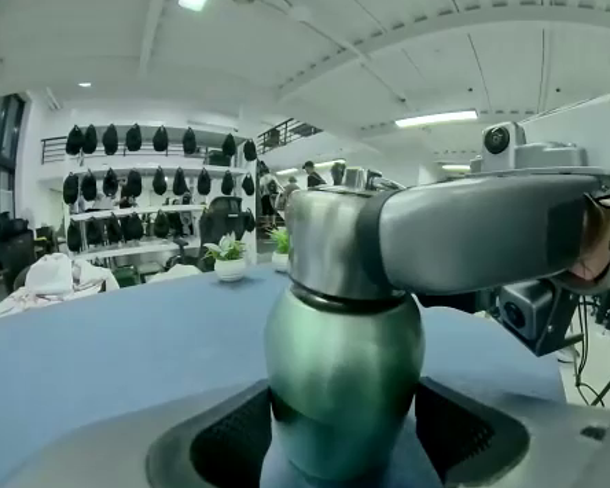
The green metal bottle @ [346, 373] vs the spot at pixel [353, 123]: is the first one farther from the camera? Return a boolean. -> False
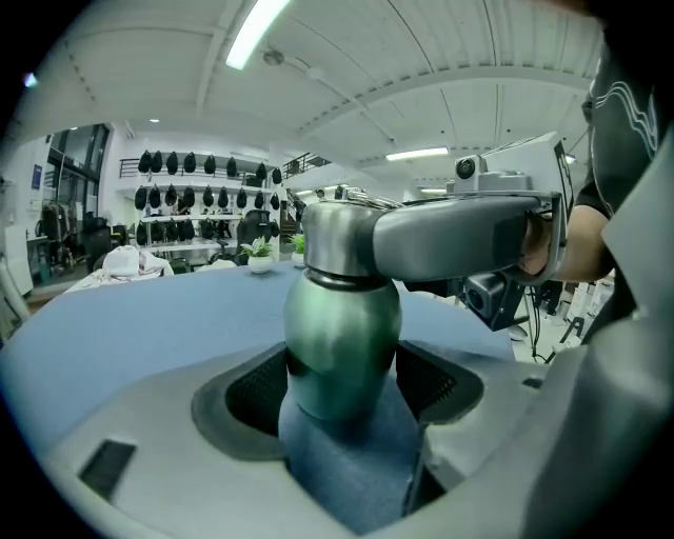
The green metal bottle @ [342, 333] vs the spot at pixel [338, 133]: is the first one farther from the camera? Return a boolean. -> False
